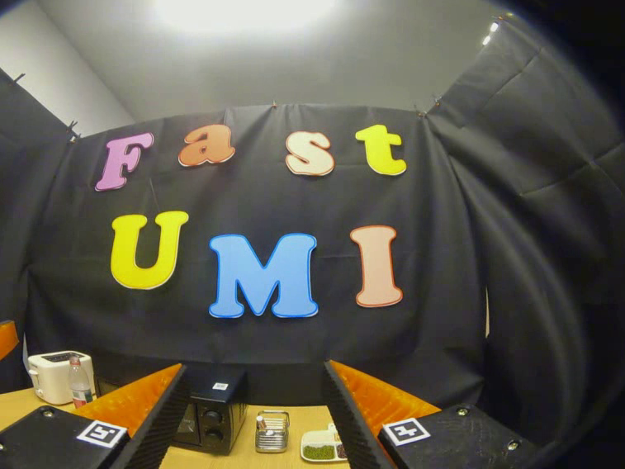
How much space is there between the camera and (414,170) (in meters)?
1.070

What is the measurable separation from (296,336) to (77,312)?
82.8cm

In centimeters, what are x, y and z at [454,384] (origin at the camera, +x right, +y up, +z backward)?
(54.7, -56.2, -70.1)

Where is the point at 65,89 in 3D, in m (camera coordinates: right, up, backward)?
(-1.783, 1.420, -1.073)

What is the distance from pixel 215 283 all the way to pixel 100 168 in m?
0.826

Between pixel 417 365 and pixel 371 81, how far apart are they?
180.3 cm

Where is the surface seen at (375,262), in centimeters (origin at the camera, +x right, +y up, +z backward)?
(21.6, -10.5, -87.9)

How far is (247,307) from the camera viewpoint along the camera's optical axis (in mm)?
771

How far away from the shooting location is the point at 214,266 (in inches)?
31.69

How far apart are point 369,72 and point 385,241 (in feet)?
4.359

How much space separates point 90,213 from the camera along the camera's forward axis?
2.632 feet

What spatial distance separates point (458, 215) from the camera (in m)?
0.951

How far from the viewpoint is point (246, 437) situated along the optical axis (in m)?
0.447

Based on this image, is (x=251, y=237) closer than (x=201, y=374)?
No

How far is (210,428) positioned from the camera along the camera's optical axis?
35.6 cm

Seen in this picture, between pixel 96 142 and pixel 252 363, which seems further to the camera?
pixel 96 142

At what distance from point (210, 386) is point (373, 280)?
0.611 metres

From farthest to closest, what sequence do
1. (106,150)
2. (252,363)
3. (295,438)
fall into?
1. (106,150)
2. (252,363)
3. (295,438)

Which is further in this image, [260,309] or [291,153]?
[291,153]

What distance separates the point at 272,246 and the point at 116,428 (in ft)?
2.656

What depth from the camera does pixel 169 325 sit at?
71.2 cm

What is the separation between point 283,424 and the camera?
442mm

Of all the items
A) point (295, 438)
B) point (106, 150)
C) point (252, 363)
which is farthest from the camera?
point (106, 150)
